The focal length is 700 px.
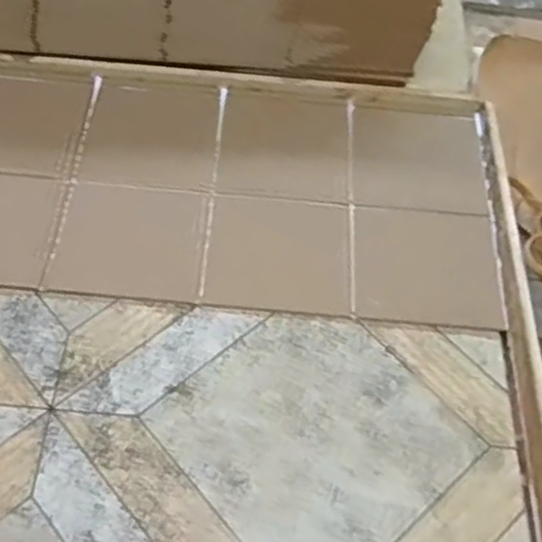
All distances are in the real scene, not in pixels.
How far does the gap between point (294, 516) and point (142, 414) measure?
11.4 centimetres

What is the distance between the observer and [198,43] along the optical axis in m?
0.597

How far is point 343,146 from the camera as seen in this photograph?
58.4cm

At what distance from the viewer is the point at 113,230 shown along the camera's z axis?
52.1cm

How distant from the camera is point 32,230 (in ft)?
1.682

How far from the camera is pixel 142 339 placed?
47.3cm

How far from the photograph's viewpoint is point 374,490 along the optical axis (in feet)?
1.417

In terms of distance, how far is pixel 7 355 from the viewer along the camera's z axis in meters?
0.457

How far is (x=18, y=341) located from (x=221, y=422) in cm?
14.9

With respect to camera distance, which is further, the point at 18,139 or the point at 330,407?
the point at 18,139

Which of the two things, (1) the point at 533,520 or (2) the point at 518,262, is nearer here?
(1) the point at 533,520

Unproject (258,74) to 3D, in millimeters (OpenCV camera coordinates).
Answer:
(-12, -173, 614)

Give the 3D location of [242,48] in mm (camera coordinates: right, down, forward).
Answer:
(-26, -191, 599)

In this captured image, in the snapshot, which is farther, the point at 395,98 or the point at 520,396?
the point at 395,98

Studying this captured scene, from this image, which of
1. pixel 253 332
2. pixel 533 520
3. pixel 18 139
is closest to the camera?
pixel 533 520

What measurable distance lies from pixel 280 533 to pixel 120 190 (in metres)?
0.285

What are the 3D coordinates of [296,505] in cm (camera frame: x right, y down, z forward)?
(1.4, 14.2, 42.4)

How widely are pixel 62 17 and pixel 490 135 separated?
0.371m

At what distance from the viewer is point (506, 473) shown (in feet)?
1.459

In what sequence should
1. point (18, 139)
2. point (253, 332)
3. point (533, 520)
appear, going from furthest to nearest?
1. point (18, 139)
2. point (253, 332)
3. point (533, 520)

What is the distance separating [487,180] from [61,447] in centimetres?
38.3

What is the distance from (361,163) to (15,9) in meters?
0.314

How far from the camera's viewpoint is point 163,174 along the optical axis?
0.556m
